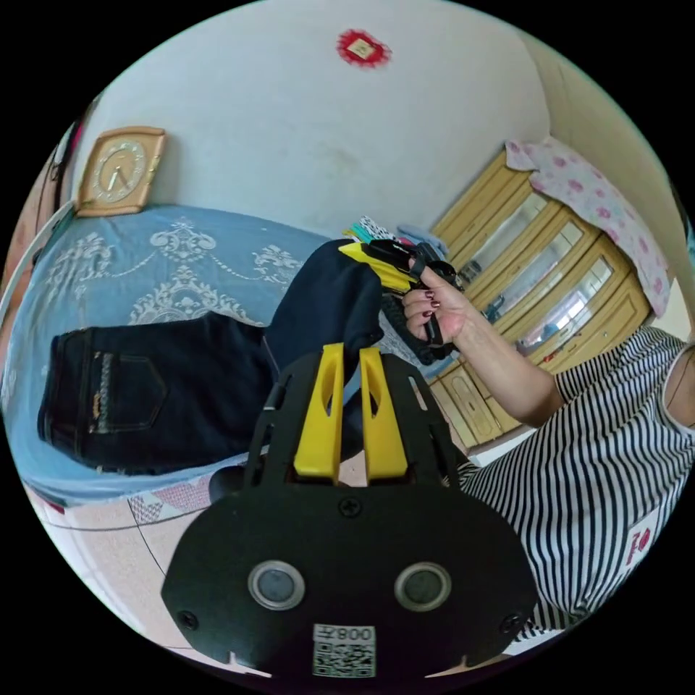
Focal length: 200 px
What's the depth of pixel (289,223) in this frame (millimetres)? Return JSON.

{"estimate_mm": 1330}

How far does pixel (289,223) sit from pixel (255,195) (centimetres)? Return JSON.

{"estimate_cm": 36.1}

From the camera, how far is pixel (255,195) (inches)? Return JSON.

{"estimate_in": 39.9}

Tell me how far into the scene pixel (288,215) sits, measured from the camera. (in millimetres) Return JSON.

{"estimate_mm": 1269}

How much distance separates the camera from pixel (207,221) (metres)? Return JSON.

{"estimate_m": 0.840}

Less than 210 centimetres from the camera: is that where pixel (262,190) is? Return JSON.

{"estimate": true}

